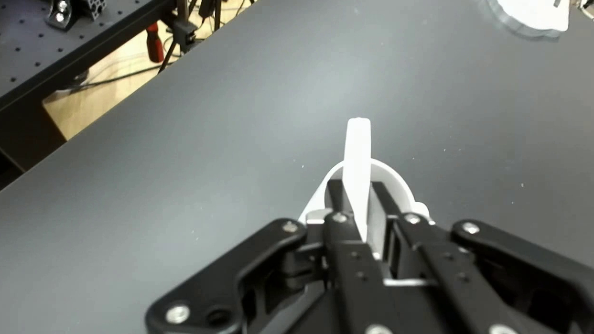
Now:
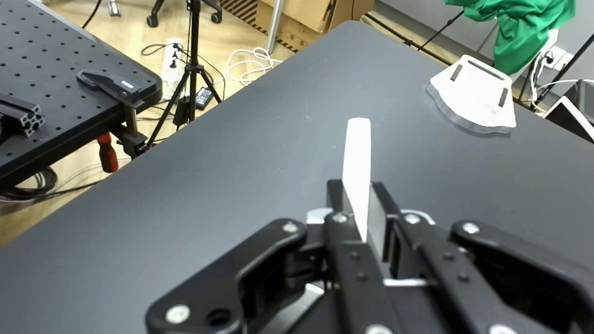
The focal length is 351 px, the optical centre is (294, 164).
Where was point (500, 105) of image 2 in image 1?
[555, 6]
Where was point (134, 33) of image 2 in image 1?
out of view
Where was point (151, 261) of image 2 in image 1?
[221, 141]
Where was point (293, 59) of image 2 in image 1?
out of view
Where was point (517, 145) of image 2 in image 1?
[563, 51]
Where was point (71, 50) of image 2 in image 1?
out of view
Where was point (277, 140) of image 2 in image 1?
[326, 35]
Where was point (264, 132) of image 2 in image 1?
[313, 25]
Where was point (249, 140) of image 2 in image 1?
[299, 33]
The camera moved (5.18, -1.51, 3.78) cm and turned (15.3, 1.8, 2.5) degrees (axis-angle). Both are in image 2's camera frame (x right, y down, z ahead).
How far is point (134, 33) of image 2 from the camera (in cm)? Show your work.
Same point in image 1: out of view, so can't triangulate
Depth: about 196.8 cm
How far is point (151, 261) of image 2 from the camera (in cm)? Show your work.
Same point in image 1: (221, 141)
Lens distortion: small
Without the rotation = (221, 141) rotated by (-15.3, -1.8, -2.5) degrees = (209, 239)
Parallax in x = 209 - 151 = 58 px
Pixels from centre = 209 - 294 = -85 px
Depth = (focal length * move right - pixels from centre * move ahead) / parallax = (351 * 5.18 - (-85) * 3.78) / 58 = (1818.18 - (-321.3)) / 58 = 2139.48 / 58 = 36.9 cm
